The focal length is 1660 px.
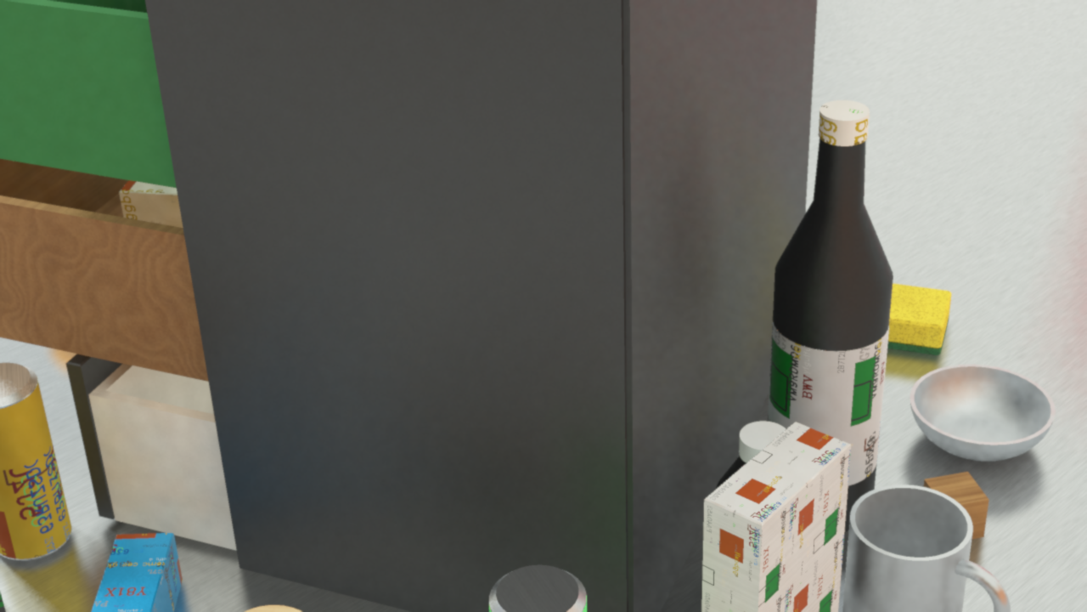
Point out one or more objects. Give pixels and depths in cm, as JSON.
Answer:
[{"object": "bottle", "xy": [834, 305], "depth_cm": 104.2}]

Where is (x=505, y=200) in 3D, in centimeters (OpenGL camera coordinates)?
(-2.0, 5.7, -89.2)

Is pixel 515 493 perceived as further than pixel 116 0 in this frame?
No

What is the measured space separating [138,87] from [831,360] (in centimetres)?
46.2

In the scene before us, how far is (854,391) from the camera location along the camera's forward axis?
1078 millimetres

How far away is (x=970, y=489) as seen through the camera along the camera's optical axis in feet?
3.686

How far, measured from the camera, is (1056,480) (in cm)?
118.0

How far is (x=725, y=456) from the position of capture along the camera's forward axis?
1.181 m

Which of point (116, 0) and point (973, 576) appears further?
point (116, 0)

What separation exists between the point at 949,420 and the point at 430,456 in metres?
0.439

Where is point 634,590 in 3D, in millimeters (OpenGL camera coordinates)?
(56, -173, -1007)

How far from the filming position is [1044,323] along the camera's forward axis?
1.359m

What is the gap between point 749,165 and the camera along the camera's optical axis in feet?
3.608

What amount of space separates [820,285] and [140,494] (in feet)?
1.595

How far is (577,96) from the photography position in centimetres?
84.4

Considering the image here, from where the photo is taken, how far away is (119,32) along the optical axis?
948 millimetres

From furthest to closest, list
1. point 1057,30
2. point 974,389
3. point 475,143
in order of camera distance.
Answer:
point 1057,30 > point 974,389 > point 475,143

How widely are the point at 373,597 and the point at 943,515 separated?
37.3cm
